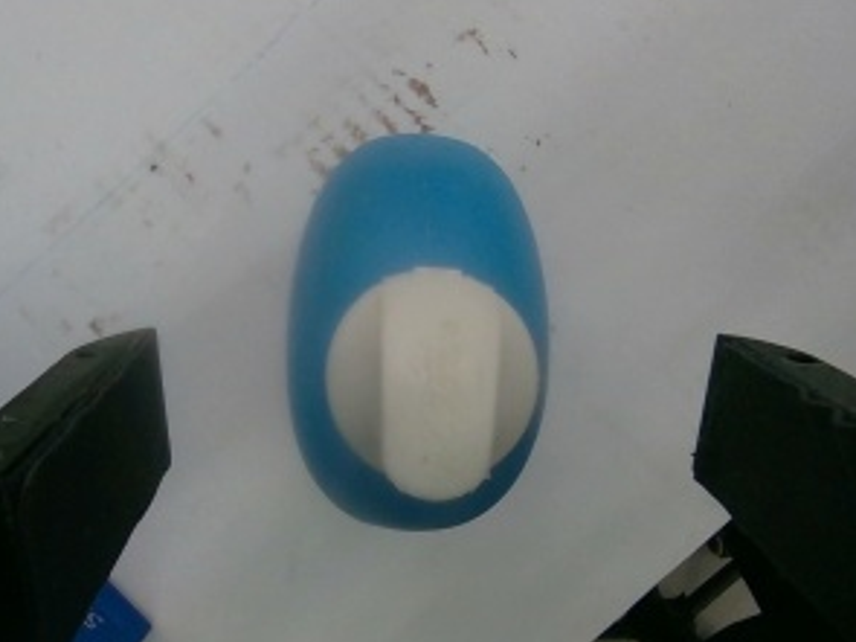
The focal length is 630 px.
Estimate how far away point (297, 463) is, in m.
0.28
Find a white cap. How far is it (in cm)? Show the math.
Position in the image: (430, 358)
Edge pixels: (365, 460), (498, 294)
Size in the image = √((498 − 365)² + (460 − 294)²) = 213 px
True size ≈ 3.2 cm
Depth = focal length × true size ÷ size in the image = 630 × 3.2 ÷ 213 = 9.5 cm
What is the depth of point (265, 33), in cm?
28.1
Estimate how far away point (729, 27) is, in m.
0.28
